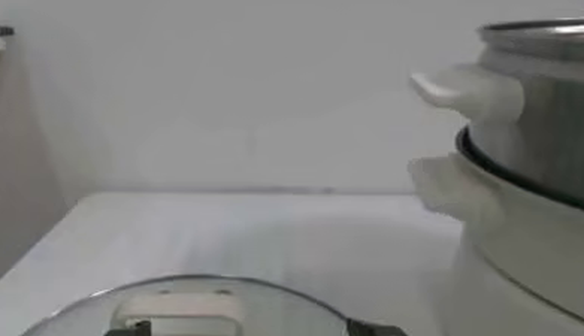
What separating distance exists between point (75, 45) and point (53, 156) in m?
0.16

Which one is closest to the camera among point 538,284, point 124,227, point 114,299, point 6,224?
point 538,284

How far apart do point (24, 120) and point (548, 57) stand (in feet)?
2.04

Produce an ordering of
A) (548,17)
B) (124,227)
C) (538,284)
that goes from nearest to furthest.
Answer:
(538,284) → (124,227) → (548,17)

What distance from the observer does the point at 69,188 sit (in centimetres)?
67.1

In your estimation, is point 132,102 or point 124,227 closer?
point 124,227

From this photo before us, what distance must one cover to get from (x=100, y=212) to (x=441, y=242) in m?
0.41

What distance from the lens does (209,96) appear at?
2.106 feet

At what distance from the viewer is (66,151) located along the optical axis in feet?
2.15

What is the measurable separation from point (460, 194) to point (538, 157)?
47 millimetres

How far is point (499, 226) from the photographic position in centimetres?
29.0

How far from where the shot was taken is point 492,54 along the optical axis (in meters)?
0.31

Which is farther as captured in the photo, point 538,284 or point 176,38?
point 176,38

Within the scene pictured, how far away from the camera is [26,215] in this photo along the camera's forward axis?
26.71 inches

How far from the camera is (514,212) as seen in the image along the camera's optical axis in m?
0.28

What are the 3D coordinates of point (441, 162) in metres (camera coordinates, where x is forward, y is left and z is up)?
(0.345, -0.097, 0.003)

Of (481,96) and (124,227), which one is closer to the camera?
(481,96)

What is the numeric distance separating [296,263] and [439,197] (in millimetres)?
216

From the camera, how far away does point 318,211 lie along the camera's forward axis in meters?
0.62

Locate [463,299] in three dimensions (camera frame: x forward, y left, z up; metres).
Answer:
(0.340, -0.113, -0.088)

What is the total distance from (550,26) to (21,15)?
1.895 ft

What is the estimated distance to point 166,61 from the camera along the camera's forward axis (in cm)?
62.8

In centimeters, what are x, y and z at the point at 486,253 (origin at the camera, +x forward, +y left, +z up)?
(31.0, -11.5, -5.2)
